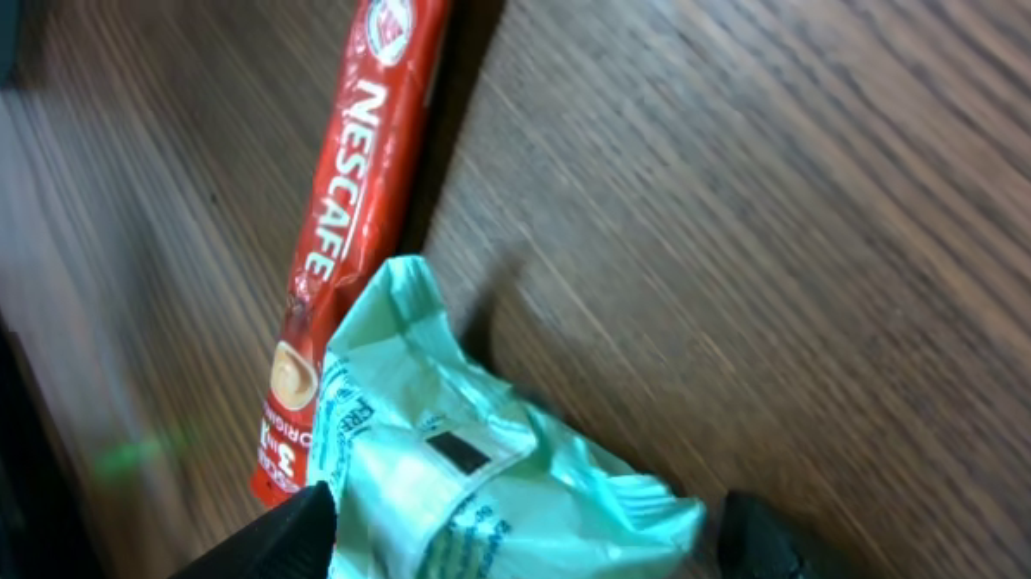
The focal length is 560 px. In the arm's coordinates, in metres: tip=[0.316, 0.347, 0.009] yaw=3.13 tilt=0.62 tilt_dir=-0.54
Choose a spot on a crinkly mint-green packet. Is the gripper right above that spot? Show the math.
Crinkly mint-green packet: at (498, 502)
Spot straight below the gripper: (527, 514)
Gap right in the picture ≈ 0.001 m
Gap up in the picture ≈ 0.007 m
Picture right, in the arm's axes = (cos(yaw), sin(yaw)) = (cos(3.13), sin(3.13)) = (-1.000, 0.012)
Picture up, in the arm's axes = (-sin(yaw), cos(yaw)) = (-0.012, -1.000)
Move = gap right · picture right + gap up · picture up = 0.001 · (-1.000, 0.012) + 0.007 · (-0.012, -1.000) = (-0.001, -0.007) m
Goal = tip + move = (0.316, 0.347) + (-0.001, -0.007) = (0.315, 0.340) m
Distance to move = √((-0.001)² + (-0.007)²) = 0.007 m
Lined up (within 0.02 m)? 0.007 < 0.02, so yes
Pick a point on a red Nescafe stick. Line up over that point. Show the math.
Red Nescafe stick: at (354, 225)
Spot straight below the gripper: (527, 514)
Gap right in the picture ≈ -0.053 m
Gap up in the picture ≈ 0.049 m
Picture right, in the arm's axes = (cos(yaw), sin(yaw)) = (cos(3.13), sin(3.13)) = (-1.000, 0.012)
Picture up, in the arm's axes = (-sin(yaw), cos(yaw)) = (-0.012, -1.000)
Move = gap right · picture right + gap up · picture up = -0.053 · (-1.000, 0.012) + 0.049 · (-0.012, -1.000) = (0.052, -0.050) m
Goal = tip + move = (0.316, 0.347) + (0.052, -0.050) = (0.368, 0.297) m
Distance to move = √(0.052² + (-0.050)²) = 0.072 m
Lined up before the move (within 0.02 m)? 0.072 ≥ 0.02, so no
